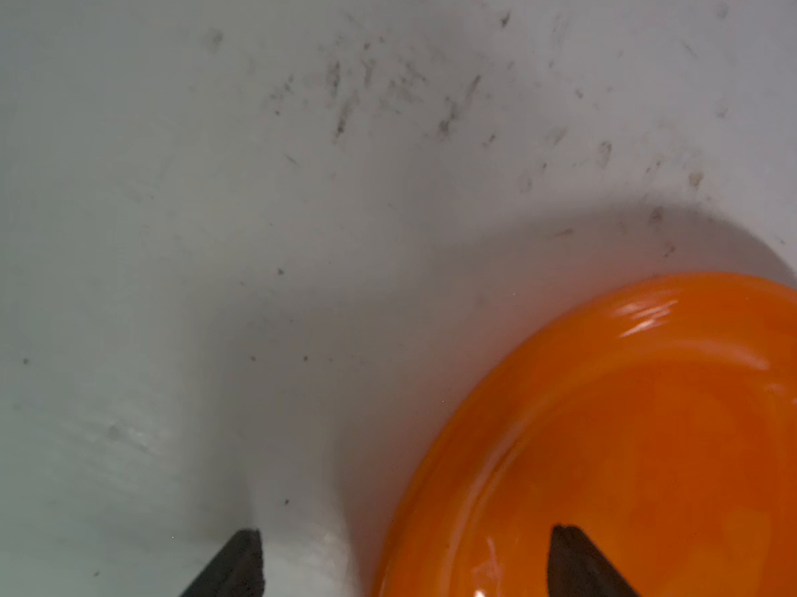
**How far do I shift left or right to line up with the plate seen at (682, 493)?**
0.073 m to the right

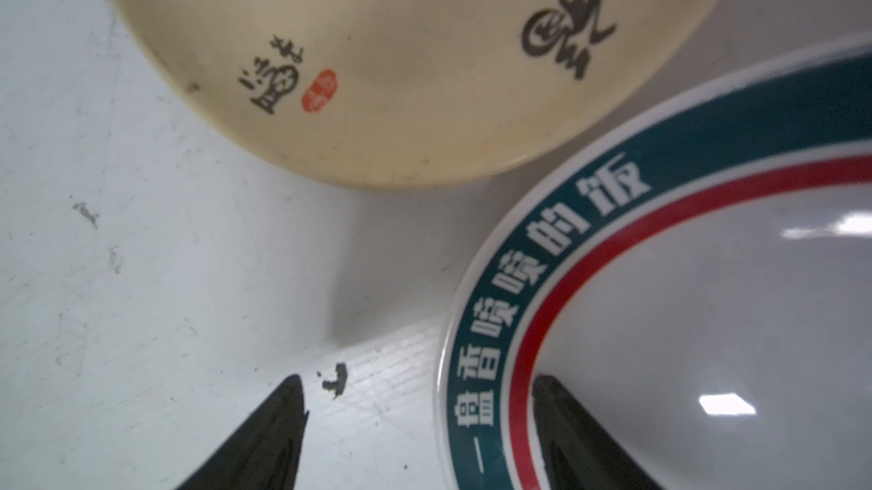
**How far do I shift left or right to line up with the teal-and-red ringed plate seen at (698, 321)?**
0.078 m to the right

